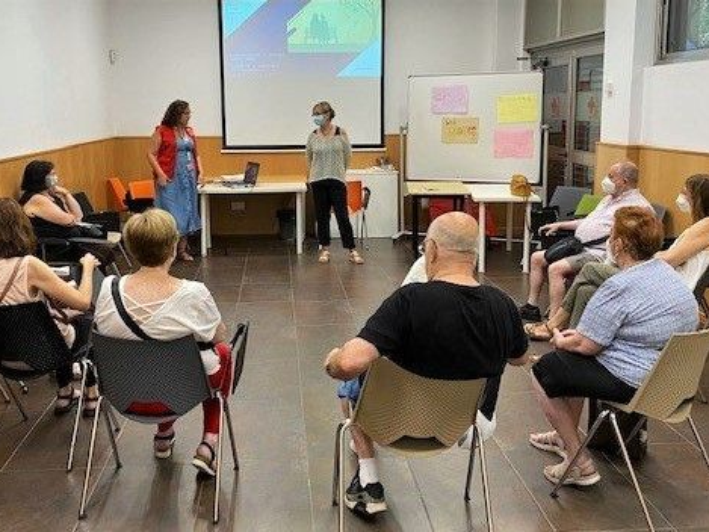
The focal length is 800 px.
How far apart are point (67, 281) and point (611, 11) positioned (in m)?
5.11

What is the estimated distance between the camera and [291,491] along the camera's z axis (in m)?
3.16

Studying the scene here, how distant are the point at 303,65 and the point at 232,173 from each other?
58.3 inches

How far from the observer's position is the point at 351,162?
9253mm

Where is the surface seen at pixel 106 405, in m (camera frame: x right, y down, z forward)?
(-1.09, 0.61, 3.49)

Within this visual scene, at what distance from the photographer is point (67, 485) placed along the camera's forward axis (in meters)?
3.20

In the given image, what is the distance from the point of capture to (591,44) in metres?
7.52

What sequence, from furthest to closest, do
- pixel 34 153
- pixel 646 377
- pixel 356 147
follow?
pixel 356 147, pixel 34 153, pixel 646 377

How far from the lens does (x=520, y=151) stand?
8164 mm

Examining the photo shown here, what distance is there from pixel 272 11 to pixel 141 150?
2.17 metres

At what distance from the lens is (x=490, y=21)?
9262 millimetres

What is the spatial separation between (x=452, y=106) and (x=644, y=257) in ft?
18.7

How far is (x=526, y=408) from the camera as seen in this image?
4059mm

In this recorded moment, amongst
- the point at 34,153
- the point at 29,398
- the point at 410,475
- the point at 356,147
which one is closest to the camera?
the point at 410,475

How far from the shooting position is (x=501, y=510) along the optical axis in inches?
119

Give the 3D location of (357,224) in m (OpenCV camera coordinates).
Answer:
(0.03, -0.47, 9.02)

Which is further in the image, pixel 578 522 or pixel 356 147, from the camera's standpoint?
pixel 356 147

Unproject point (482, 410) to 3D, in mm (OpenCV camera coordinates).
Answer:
(458, 515, 2880)

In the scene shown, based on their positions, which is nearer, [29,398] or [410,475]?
[410,475]

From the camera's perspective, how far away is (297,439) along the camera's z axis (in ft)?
12.0

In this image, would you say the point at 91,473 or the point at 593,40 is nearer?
the point at 91,473

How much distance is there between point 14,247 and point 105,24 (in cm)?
608

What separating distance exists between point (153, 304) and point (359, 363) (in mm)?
862
